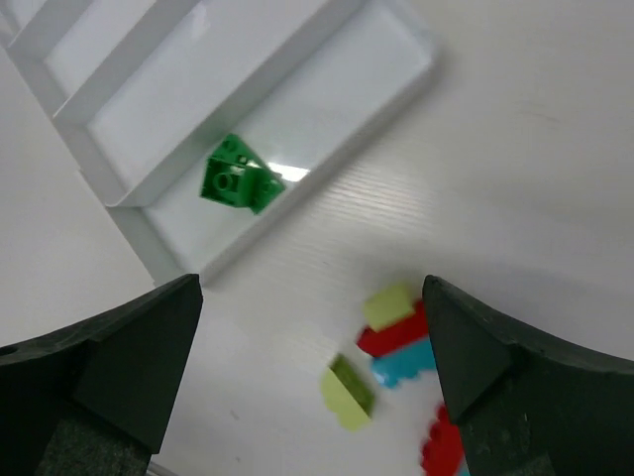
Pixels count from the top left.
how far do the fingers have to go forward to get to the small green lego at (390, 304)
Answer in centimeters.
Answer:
Approximately 5.3 cm.
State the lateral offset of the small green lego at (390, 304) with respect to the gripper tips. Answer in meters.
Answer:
Right by 0.050 m.
